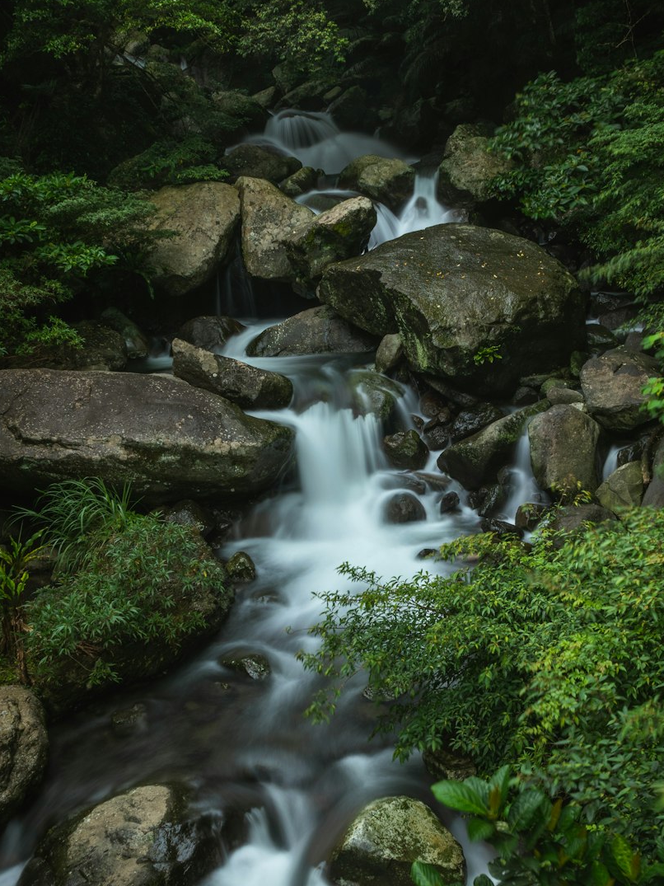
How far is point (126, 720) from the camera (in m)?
5.043
